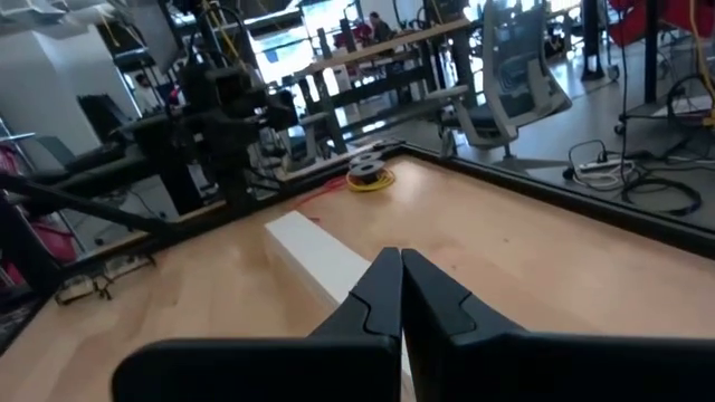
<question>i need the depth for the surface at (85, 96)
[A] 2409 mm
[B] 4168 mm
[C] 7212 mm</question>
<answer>[B] 4168 mm</answer>
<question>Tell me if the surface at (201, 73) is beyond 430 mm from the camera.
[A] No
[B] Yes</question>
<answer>[B] Yes</answer>
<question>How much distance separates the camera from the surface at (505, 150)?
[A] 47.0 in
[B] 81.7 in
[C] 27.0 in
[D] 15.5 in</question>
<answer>[B] 81.7 in</answer>
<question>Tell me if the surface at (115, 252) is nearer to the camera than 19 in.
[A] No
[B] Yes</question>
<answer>[A] No</answer>
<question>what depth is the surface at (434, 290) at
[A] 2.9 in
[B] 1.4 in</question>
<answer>[A] 2.9 in</answer>
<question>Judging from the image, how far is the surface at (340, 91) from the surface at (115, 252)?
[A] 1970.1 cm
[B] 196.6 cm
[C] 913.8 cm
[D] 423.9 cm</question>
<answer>[B] 196.6 cm</answer>
